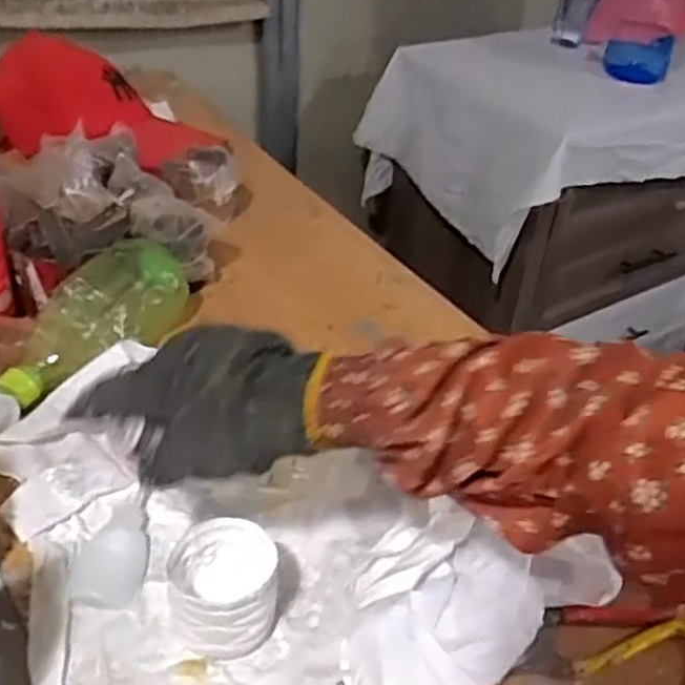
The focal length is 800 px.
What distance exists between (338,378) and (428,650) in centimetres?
17.4

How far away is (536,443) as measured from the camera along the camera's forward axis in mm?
382

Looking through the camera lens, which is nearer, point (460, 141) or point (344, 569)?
point (344, 569)

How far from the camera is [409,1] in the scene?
1.43 m

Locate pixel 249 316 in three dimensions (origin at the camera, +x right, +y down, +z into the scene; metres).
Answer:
(-0.090, -0.025, 0.796)

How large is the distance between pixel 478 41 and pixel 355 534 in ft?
3.40

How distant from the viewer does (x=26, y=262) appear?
0.71 metres

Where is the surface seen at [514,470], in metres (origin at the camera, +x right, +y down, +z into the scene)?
(0.084, 0.062, 0.387)

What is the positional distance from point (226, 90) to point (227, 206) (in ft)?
1.86

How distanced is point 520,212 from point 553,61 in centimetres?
36.9

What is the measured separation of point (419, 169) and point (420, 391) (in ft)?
3.42

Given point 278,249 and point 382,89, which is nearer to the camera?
point 278,249

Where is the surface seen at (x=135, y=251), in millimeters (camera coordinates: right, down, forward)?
(-177, -78, 707)

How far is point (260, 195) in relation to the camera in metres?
0.93

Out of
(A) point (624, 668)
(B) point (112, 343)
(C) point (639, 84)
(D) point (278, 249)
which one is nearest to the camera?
(A) point (624, 668)

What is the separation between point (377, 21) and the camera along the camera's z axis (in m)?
1.46

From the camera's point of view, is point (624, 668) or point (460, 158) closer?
point (624, 668)

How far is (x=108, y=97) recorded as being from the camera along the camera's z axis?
98.9 centimetres

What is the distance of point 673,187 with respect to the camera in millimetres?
1323

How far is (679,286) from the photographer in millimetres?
1635

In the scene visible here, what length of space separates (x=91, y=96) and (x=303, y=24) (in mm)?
593

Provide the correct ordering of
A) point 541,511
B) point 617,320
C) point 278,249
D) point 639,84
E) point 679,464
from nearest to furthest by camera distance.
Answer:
1. point 679,464
2. point 541,511
3. point 278,249
4. point 639,84
5. point 617,320

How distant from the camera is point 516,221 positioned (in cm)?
112.3
